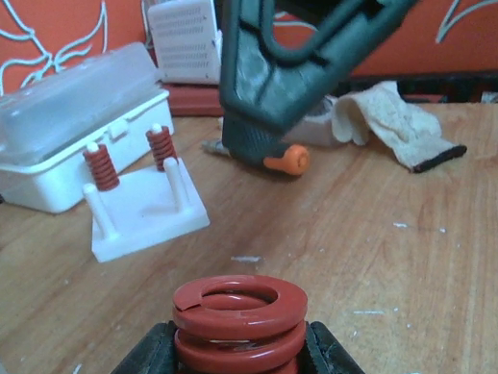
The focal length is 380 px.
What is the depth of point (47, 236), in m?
0.436
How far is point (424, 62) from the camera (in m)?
0.594
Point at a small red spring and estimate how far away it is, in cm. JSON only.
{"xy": [97, 156], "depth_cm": 44.9}
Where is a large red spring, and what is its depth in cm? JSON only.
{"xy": [240, 336], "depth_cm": 7.0}
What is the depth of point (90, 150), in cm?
44.9
